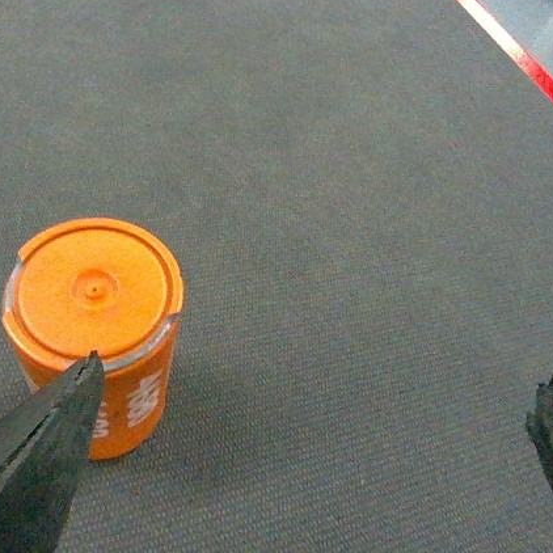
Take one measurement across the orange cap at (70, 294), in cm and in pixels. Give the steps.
Actual size ≈ 4.3 cm
Edges: (5, 294), (182, 294)
Size in the image = 182 − 5 = 177 px
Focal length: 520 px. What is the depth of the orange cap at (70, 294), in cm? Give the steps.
Depth = focal length × actual size ÷ size in the image = 520 × 4.3 ÷ 177 = 12.6 cm
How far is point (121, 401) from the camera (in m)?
0.14
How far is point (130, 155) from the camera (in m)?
0.26
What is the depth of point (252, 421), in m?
0.19
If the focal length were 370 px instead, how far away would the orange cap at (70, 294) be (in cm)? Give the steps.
Depth = focal length × actual size ÷ size in the image = 370 × 4.3 ÷ 177 = 9.0 cm
